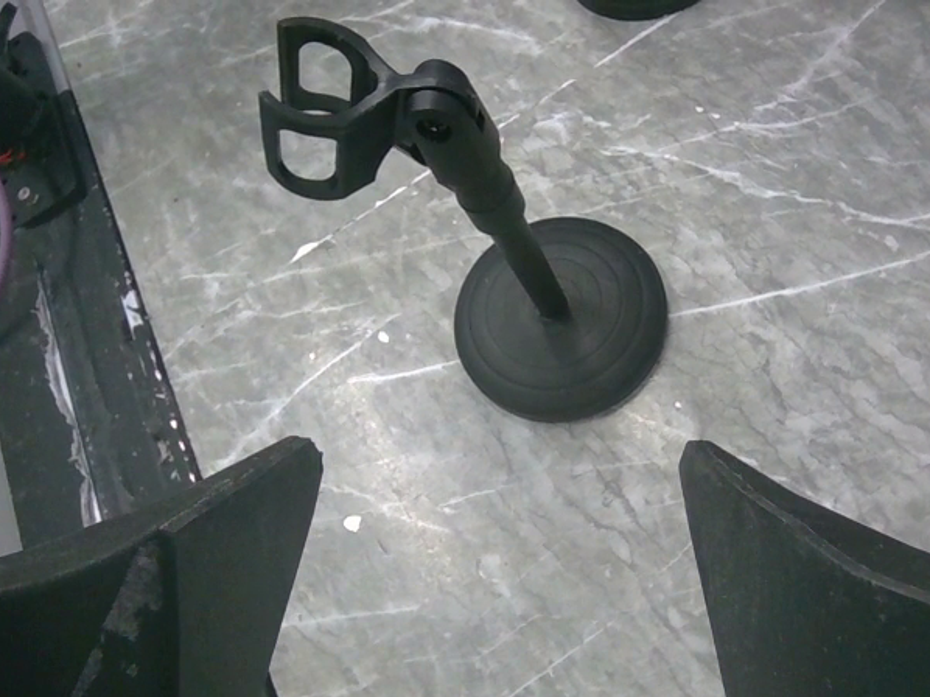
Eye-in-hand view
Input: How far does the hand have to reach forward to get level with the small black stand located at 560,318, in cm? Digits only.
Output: 16.7
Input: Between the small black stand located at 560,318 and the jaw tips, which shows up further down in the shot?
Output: the jaw tips
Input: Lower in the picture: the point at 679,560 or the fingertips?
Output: the point at 679,560
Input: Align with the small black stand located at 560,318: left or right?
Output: right
